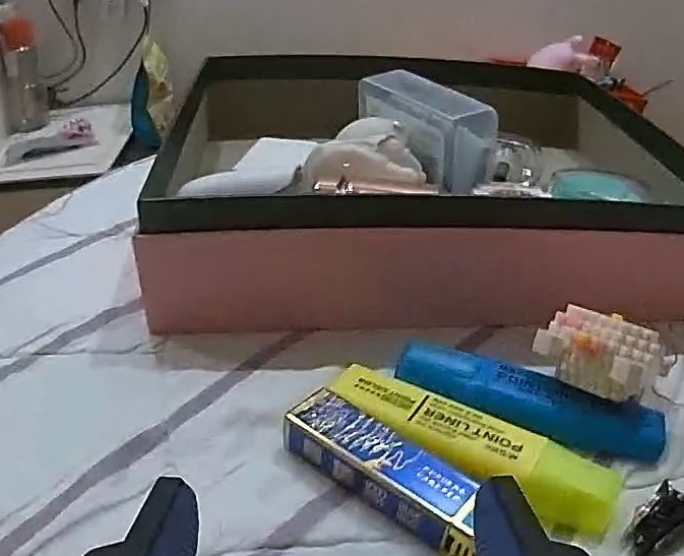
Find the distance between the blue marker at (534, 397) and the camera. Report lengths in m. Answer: 0.207 metres
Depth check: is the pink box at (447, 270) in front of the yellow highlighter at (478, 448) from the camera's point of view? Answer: nope
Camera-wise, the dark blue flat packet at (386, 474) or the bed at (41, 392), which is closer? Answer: the dark blue flat packet
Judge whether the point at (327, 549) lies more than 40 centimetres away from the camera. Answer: nope
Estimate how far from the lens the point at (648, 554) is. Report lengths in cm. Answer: 16.3 centimetres
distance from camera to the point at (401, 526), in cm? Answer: 17.3 centimetres
